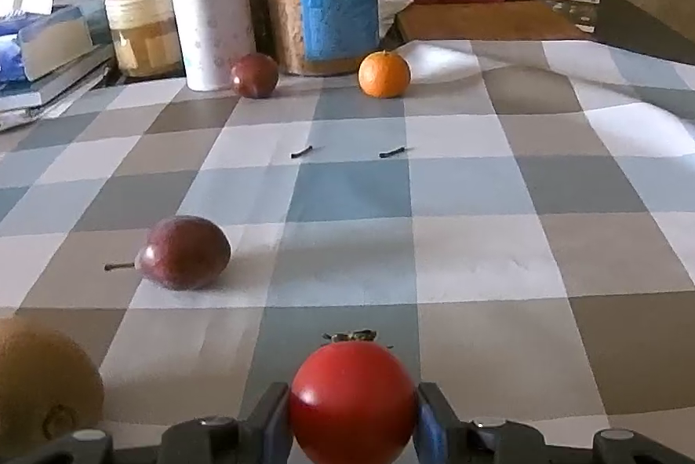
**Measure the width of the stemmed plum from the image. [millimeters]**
The physical width of the stemmed plum comes out to 37 mm.

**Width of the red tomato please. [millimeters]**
The breadth of the red tomato is about 31 mm.

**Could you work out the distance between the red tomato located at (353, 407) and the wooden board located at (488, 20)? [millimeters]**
The segment joining the red tomato and the wooden board has a length of 516 mm.

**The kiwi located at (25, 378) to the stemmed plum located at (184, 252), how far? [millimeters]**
The 3D distance between the kiwi and the stemmed plum comes to 95 mm.

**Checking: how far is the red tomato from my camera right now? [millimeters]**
The red tomato appears at a camera distance of 124 mm.

